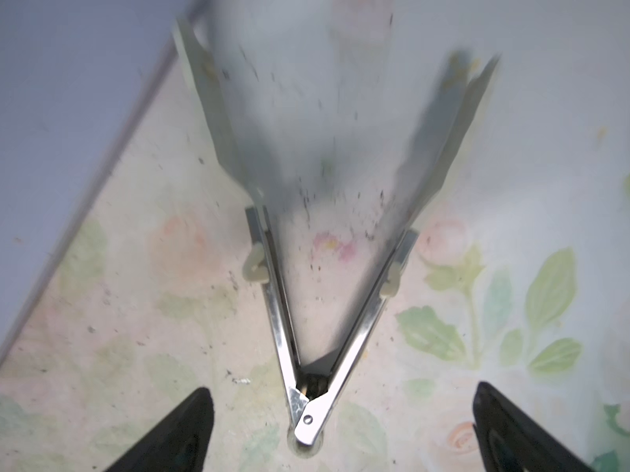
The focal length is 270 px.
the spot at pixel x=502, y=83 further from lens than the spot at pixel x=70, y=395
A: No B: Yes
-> A
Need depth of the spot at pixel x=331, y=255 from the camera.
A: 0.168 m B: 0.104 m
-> A
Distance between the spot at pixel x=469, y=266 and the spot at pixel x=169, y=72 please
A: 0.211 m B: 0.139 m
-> A
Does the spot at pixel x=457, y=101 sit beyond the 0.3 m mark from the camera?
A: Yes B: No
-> B
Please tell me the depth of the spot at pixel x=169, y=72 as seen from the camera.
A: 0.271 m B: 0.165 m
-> B
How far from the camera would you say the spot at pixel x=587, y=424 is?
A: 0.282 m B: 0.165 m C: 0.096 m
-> B
